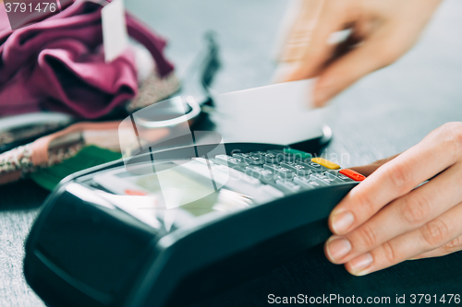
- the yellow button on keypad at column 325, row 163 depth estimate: 333 mm
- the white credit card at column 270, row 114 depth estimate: 388 mm
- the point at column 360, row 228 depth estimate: 305 mm
